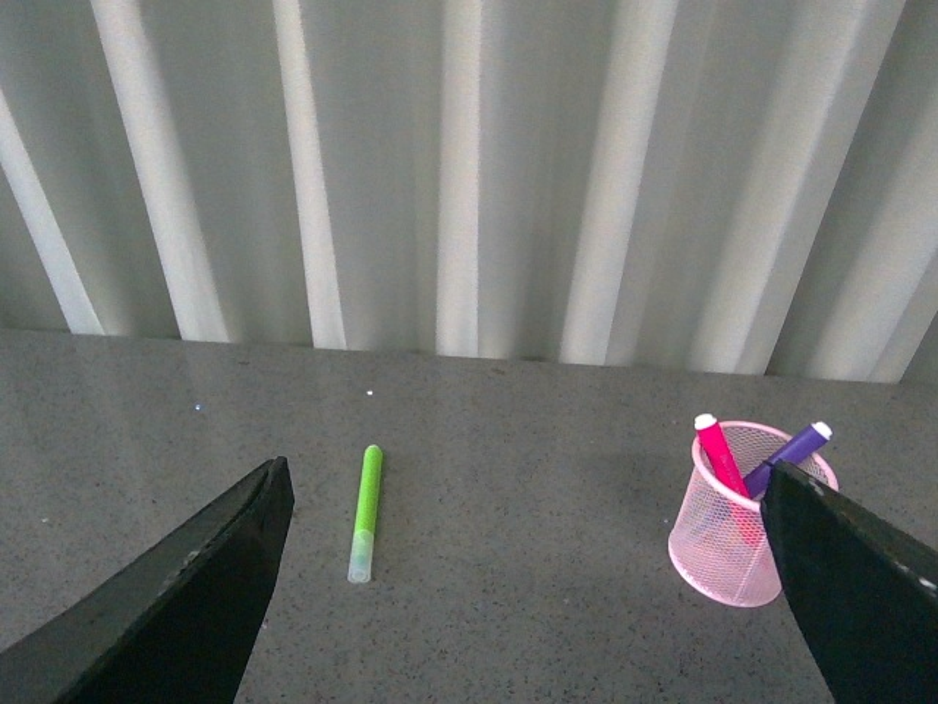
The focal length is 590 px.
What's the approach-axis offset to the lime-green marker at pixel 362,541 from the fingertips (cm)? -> 22.7 centimetres
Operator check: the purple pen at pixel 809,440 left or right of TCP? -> right
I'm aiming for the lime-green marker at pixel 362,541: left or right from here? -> left
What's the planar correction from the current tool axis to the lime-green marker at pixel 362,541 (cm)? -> left by 8.6 centimetres / down by 26.0 centimetres
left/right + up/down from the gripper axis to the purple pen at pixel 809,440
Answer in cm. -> right by 21.9 centimetres / down by 17.0 centimetres
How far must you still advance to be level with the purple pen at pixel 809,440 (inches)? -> 9.1 inches
